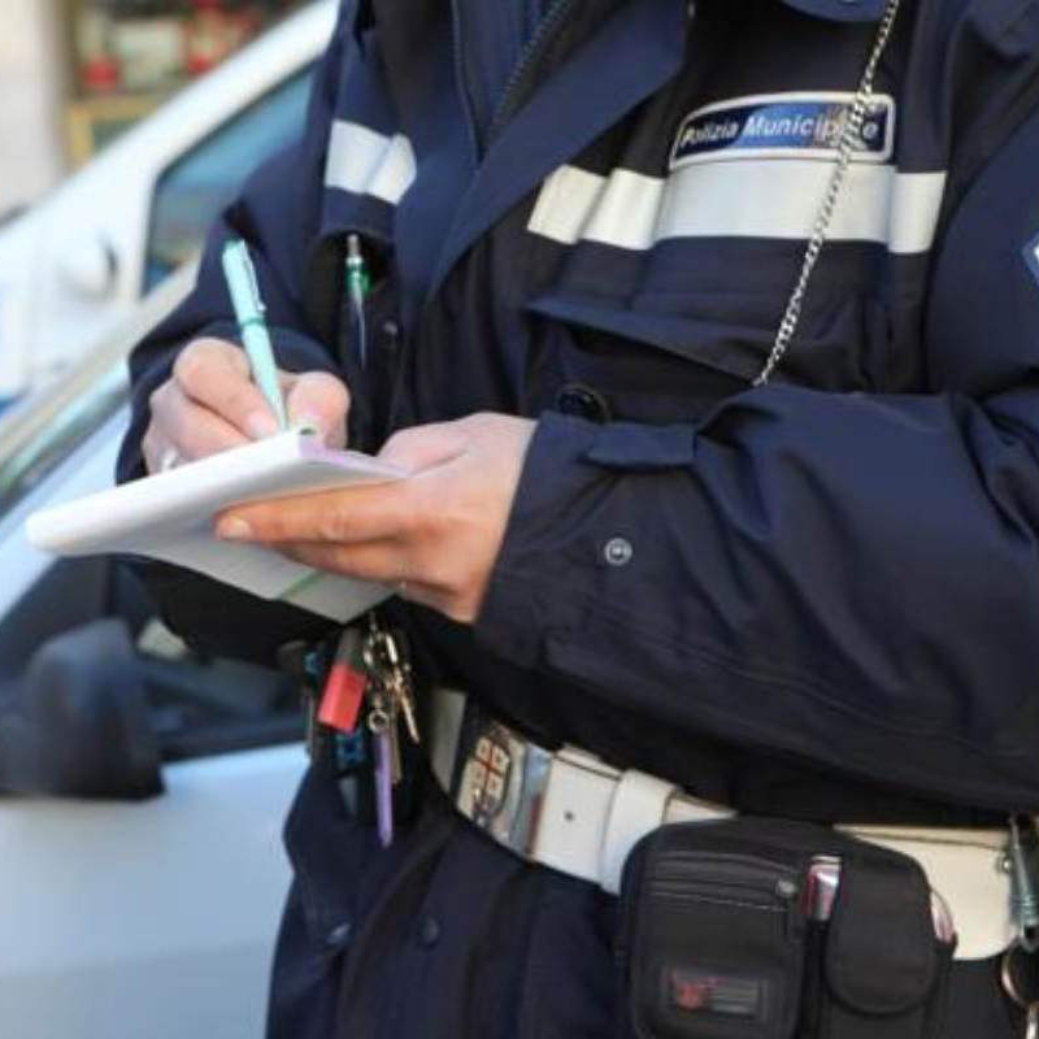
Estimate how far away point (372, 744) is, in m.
2.383
